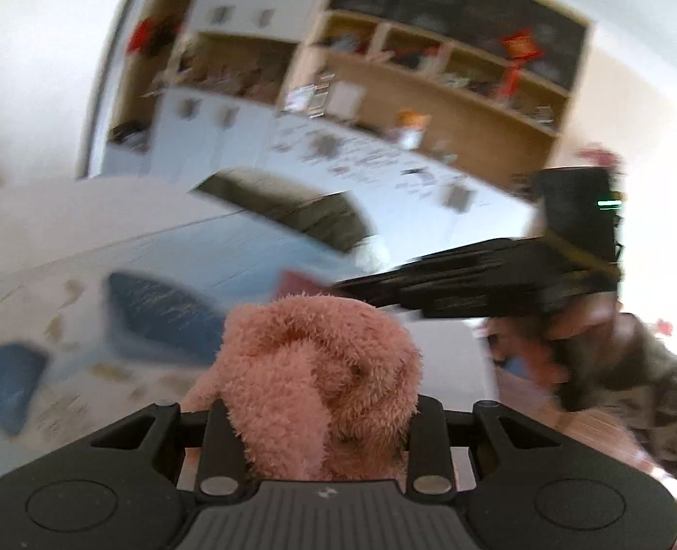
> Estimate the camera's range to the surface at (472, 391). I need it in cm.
37.4 centimeters, roughly.
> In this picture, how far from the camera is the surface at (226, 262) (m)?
Looks like 0.461 meters.
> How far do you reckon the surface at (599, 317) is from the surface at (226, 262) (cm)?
approx 41.9 centimeters
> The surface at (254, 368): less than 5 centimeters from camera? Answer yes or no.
no
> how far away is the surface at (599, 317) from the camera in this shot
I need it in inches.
About 7.8 inches from the camera.
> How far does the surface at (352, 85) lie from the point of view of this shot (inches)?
Close to 84.6 inches.
